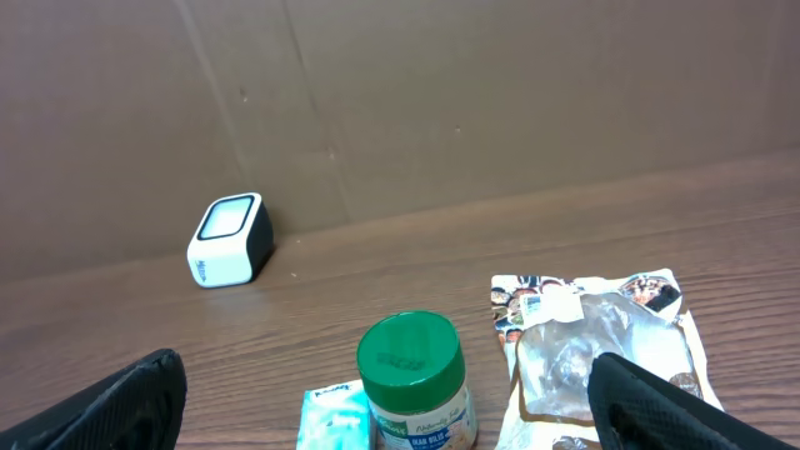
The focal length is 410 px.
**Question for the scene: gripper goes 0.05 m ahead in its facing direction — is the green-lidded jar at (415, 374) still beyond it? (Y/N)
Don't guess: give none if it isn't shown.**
Y

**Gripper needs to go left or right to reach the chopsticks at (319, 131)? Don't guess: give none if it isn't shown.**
none

